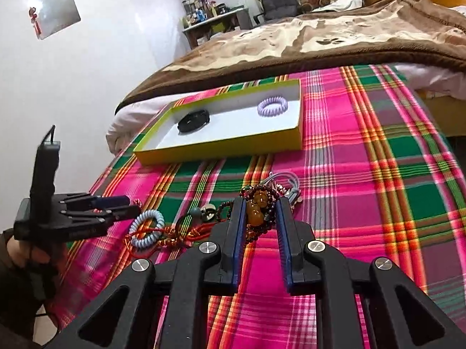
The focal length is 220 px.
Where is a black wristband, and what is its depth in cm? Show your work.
Pixel: (195, 120)
Edge pixels: (177, 127), (209, 114)
Size in the image = sqrt((209 - 177)^2 + (127 - 114)^2) = 35 px
Real size ≈ 6.5 cm
Distance from the camera = focal length * real size / size in the image = 220 * 6.5 / 35 = 40.9 cm
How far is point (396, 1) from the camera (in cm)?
115.0
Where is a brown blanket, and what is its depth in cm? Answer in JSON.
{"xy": [404, 28], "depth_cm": 84.3}
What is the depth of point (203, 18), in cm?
230.8
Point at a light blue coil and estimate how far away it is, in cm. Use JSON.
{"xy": [150, 240], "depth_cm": 21.0}
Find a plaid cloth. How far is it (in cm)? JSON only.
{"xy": [383, 183], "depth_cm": 19.2}
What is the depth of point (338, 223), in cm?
17.8
